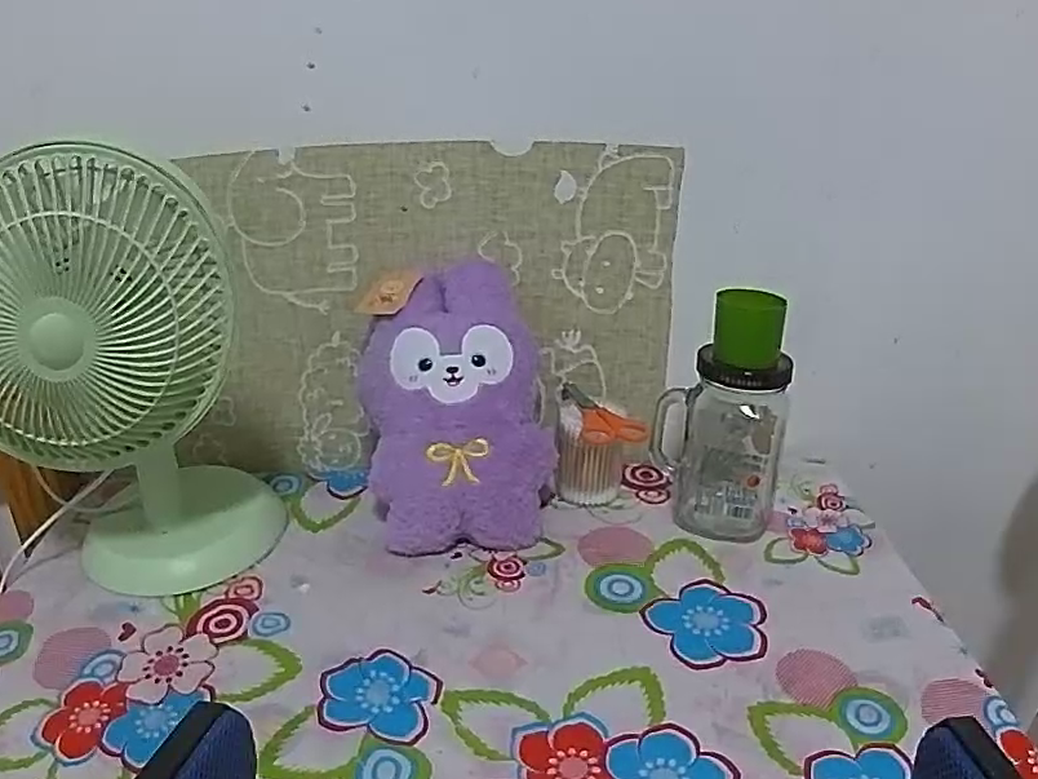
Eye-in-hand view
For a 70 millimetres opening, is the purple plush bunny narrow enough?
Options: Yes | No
No
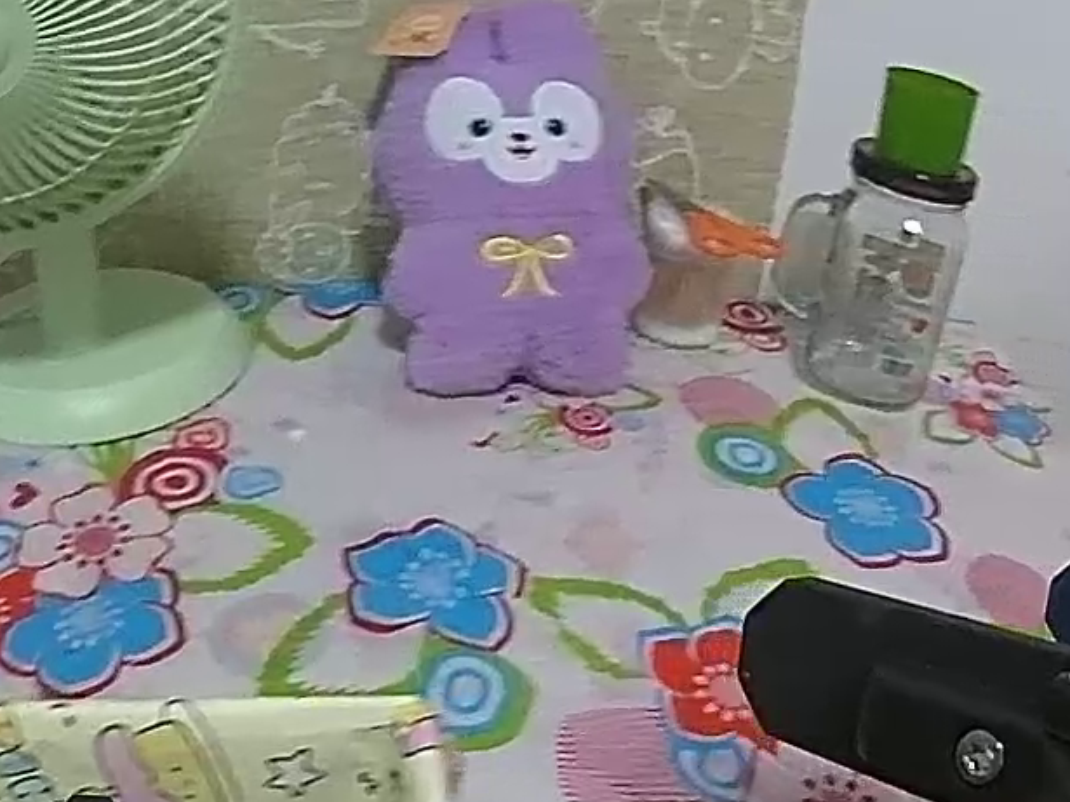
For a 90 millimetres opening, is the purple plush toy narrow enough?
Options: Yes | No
No
